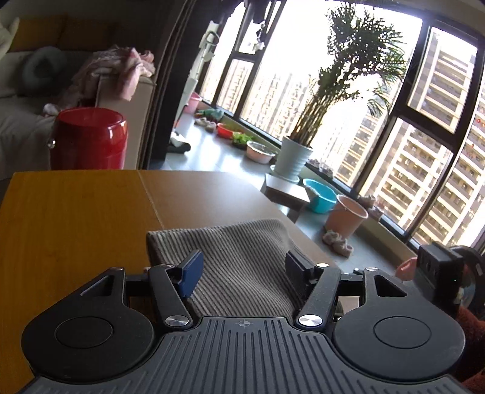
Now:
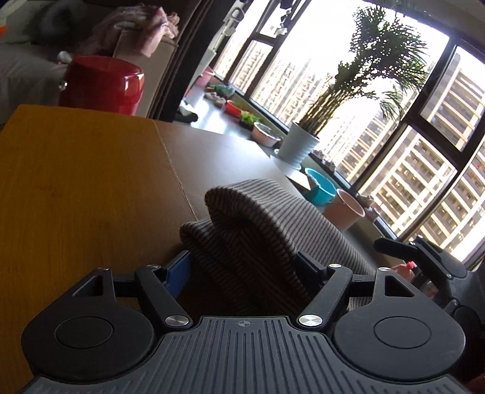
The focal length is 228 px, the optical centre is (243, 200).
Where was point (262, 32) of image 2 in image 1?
[240, 50]
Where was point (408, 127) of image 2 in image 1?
[398, 119]
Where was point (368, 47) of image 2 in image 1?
[345, 47]
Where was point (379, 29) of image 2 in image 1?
[353, 27]
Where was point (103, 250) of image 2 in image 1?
hidden
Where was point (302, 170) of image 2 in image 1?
[300, 182]
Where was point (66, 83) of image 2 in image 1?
[54, 141]
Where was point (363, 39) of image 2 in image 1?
[339, 40]
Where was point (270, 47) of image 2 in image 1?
[251, 63]
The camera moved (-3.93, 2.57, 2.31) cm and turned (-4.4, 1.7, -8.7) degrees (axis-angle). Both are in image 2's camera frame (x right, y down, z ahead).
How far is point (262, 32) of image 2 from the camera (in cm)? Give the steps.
In image 1: (240, 50)
Lens distortion: too large to triangulate
Estimated depth ≈ 271.9 cm
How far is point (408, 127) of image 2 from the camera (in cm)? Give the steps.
In image 1: (398, 119)
Lens distortion: too large to triangulate
Estimated depth ≈ 153.8 cm
